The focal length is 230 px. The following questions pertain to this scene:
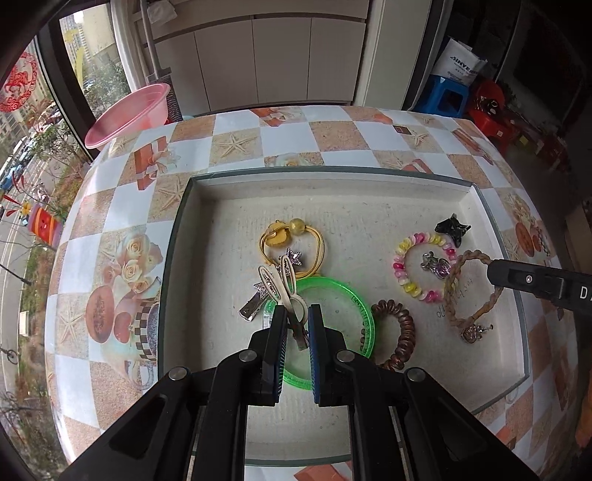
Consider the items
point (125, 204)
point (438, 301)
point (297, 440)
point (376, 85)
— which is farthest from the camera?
point (376, 85)

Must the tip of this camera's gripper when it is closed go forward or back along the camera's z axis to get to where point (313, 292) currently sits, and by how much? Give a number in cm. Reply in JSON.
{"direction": "forward", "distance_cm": 3.5}

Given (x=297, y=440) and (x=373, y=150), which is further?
(x=373, y=150)

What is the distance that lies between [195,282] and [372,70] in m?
1.29

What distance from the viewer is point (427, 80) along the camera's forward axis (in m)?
0.92

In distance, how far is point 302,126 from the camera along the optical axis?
0.26 metres

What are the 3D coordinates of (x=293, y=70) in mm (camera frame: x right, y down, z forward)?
(-30, -996, 950)

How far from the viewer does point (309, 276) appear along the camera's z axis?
0.16m

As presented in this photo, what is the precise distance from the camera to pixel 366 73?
926 millimetres

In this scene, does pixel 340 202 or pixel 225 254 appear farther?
pixel 340 202

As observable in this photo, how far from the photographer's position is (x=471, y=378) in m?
0.13

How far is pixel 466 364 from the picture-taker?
0.14 meters

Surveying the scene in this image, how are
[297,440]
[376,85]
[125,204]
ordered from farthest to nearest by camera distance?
[376,85]
[125,204]
[297,440]

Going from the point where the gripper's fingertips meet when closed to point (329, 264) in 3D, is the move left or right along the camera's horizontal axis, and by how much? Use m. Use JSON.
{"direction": "right", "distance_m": 0.024}

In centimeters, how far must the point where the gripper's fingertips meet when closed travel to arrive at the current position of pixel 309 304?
3.3

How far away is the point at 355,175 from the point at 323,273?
9.0 cm

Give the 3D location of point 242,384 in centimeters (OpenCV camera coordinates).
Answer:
(-1.9, 4.4, 6.6)

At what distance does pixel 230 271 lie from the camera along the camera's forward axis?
173 millimetres

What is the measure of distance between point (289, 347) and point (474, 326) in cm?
16.0

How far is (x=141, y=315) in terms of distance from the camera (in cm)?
15.1

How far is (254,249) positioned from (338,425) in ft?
0.49

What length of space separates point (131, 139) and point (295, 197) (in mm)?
286

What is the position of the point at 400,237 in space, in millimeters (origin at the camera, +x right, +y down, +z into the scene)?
(91, -14, 190)

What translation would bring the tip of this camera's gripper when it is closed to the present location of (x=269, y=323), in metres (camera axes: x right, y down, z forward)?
(-0.020, 0.014, 0.022)

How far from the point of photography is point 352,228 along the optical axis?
0.19 m

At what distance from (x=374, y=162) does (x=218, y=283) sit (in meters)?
0.21
